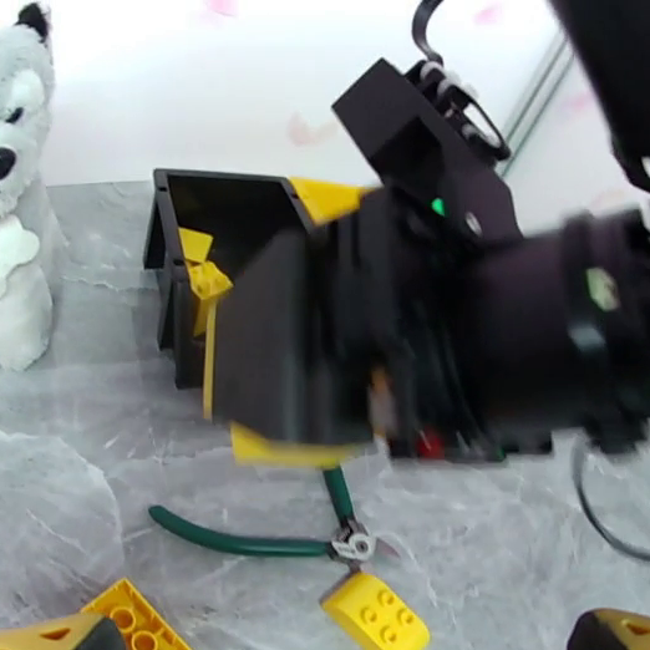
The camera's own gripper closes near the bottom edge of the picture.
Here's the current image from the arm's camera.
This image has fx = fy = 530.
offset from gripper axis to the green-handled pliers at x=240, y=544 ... 2 in to the left, then 5 in down.
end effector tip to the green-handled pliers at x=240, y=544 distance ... 8 in.
